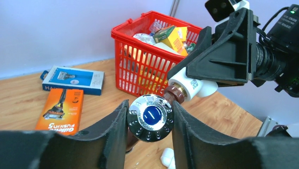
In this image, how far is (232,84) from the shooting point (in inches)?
7.86

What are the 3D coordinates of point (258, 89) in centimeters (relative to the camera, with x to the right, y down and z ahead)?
(50.9, 1.4, 72.5)

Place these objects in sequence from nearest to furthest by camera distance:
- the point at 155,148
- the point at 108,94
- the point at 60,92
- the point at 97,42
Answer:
the point at 155,148, the point at 60,92, the point at 108,94, the point at 97,42

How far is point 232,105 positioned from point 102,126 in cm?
77.9

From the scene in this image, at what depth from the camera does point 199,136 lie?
7.1 cm

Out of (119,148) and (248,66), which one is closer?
(119,148)

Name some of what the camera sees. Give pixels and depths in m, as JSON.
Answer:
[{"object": "white elbow fitting", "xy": [190, 86], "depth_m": 0.185}, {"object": "dark brown faucet", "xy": [150, 118], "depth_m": 0.116}]

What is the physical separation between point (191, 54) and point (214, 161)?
195mm

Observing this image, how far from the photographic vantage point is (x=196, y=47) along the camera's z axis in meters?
0.239

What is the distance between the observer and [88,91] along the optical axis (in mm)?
542

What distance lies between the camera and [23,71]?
560 mm

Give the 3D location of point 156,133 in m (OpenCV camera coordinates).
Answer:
(0.003, 0.036, 0.116)

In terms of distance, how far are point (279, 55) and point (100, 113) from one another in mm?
476

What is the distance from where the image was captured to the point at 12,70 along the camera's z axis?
1.764 ft

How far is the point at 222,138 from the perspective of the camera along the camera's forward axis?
0.067m

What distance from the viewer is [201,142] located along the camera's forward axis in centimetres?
6.3

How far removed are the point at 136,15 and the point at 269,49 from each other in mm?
669

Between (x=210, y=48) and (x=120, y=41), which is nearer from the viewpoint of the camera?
(x=210, y=48)
